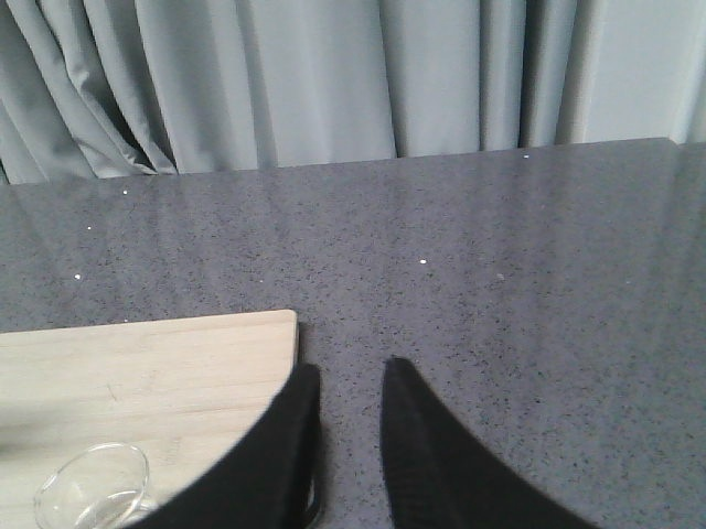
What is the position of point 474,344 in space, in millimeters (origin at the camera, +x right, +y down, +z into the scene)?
(91, 71, 418)

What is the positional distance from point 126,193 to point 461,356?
1.605 ft

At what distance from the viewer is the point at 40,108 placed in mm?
679

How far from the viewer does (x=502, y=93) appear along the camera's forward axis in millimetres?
675

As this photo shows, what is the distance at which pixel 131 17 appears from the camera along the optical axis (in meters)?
0.625

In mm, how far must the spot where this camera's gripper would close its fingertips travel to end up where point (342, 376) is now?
289

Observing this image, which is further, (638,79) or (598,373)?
(638,79)

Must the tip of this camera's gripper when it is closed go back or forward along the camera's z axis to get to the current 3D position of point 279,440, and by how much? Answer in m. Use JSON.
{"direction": "back", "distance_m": 0.035}

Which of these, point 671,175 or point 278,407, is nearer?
point 278,407

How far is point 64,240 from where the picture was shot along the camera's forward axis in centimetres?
59.8

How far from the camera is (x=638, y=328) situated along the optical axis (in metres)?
0.420

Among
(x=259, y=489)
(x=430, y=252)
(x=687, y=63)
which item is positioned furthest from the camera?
(x=687, y=63)

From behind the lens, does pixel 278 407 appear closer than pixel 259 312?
Yes

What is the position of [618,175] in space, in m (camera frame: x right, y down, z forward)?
(0.304, -0.089, 0.633)

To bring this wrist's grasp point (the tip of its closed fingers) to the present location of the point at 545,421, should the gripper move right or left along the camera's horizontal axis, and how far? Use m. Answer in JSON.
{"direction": "right", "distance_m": 0.122}

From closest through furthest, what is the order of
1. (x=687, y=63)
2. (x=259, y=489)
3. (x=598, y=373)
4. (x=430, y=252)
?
(x=259, y=489) < (x=598, y=373) < (x=430, y=252) < (x=687, y=63)

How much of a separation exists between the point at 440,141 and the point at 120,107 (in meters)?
0.405

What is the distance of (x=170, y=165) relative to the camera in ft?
2.384

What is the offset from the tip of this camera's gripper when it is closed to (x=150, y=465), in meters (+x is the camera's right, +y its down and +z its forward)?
(-0.124, 0.095, 0.208)

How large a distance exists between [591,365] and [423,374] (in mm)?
121

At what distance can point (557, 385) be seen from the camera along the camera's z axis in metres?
0.378

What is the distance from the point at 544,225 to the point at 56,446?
46.1 cm

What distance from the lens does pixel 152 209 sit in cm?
64.5

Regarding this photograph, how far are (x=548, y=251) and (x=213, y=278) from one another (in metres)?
0.320

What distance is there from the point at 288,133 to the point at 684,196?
47.6 centimetres

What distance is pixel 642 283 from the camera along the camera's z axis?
1.525ft

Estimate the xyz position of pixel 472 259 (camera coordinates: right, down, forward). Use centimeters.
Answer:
(11.0, 0.6, 51.4)
